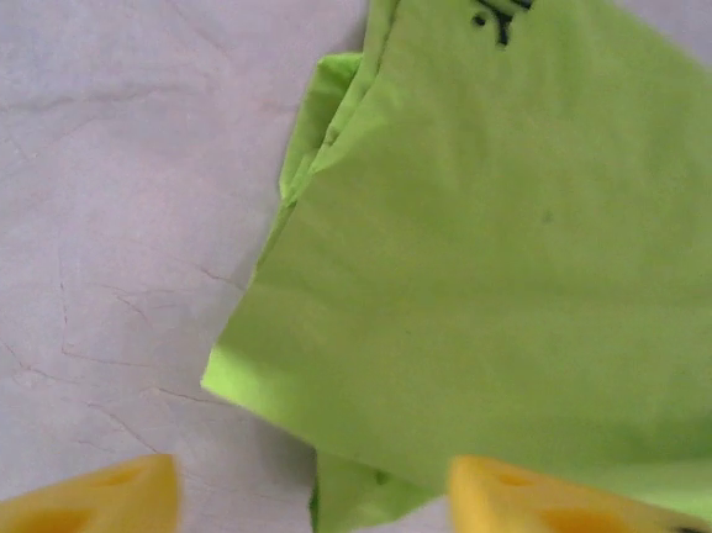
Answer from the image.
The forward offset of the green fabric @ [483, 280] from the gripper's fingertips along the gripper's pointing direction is 5.8 inches.
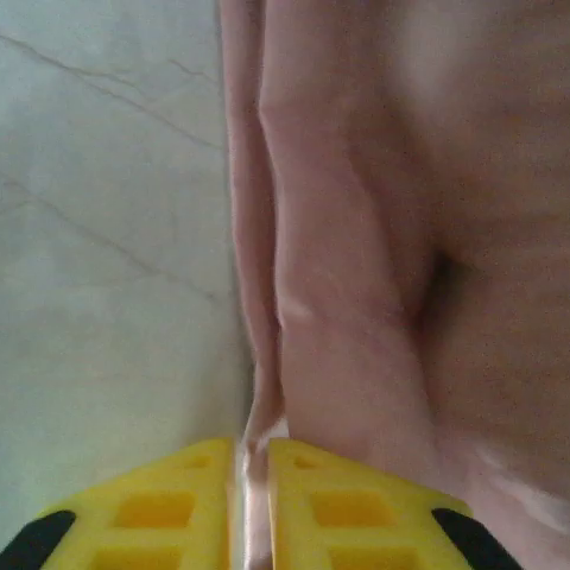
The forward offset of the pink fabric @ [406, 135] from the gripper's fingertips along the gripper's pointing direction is 1.0 inches.
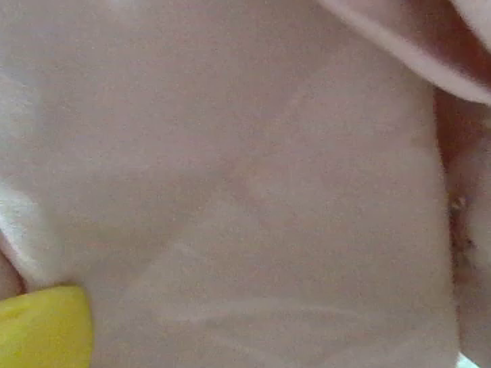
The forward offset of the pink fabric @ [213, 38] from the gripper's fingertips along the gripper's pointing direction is 0.3 inches.
